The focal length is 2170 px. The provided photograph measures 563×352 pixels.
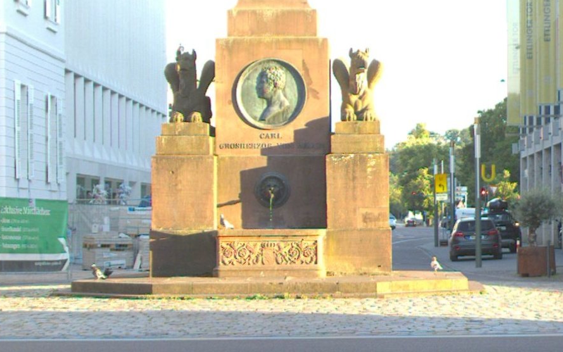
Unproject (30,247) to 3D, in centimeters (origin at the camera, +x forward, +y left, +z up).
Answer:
(5140, 590, -169)

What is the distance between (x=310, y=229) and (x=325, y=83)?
2.41 metres

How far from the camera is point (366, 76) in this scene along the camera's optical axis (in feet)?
111

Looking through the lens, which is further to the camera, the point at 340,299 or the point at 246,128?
the point at 246,128

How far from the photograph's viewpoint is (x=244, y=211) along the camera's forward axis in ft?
109

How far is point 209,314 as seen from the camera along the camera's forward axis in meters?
27.3

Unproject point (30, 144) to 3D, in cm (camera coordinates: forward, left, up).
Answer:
(6044, 693, 86)

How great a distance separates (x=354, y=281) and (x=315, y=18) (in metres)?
4.65

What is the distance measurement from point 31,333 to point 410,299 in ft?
23.6

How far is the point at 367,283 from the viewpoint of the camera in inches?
1214

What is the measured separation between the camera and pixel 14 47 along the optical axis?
5988cm

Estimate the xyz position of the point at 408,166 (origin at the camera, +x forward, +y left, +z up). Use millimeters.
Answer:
(32535, -1906, 135)

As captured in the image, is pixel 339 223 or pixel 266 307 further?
pixel 339 223

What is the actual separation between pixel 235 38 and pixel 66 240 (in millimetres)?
20590

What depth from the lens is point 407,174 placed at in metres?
32.5

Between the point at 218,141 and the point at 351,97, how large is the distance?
2277 mm

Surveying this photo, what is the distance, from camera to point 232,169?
32756 mm

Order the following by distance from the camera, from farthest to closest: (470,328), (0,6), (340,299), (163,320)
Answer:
(0,6) → (340,299) → (163,320) → (470,328)

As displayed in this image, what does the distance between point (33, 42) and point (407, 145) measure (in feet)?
98.5

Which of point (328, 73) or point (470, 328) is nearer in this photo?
point (470, 328)

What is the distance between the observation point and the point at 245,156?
1308 inches

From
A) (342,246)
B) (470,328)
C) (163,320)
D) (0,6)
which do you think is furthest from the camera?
(0,6)

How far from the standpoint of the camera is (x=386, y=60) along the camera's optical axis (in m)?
33.4
